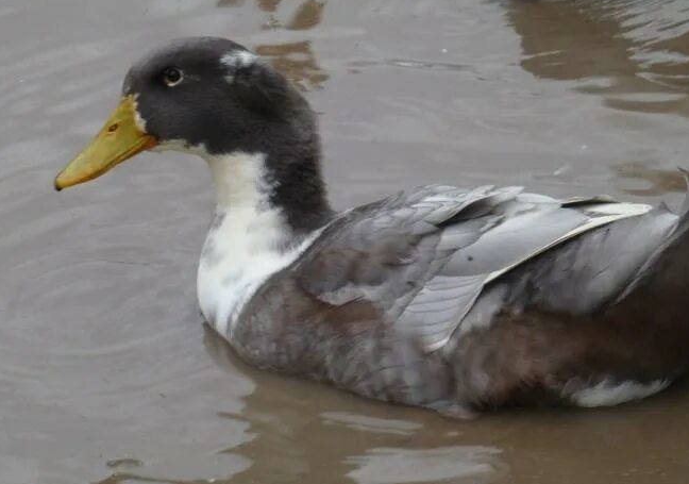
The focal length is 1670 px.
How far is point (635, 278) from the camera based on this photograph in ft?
17.1

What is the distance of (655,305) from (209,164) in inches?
72.7

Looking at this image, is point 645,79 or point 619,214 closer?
point 619,214

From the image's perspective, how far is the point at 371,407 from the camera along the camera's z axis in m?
5.65

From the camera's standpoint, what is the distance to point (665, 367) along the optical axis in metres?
5.48

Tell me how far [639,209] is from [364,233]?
3.10 feet

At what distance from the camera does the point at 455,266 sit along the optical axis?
550 centimetres

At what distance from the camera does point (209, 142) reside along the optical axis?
616cm

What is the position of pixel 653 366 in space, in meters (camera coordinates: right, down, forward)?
(1.00, 0.40, 5.44)

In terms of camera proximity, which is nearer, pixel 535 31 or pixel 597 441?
pixel 597 441

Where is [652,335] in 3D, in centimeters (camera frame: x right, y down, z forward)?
(99, 30, 537)

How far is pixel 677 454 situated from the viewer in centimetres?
527

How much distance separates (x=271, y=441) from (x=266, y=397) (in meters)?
0.28

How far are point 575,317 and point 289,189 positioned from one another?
4.31 ft

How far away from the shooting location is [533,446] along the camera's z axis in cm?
536

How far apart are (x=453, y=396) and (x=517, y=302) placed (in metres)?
0.39

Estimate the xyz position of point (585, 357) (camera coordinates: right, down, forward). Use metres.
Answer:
(0.77, 0.37, 5.35)

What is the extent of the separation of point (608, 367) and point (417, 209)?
0.87 meters

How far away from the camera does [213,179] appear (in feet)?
22.3

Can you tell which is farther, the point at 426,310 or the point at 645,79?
the point at 645,79

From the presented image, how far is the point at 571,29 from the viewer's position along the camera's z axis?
8671mm
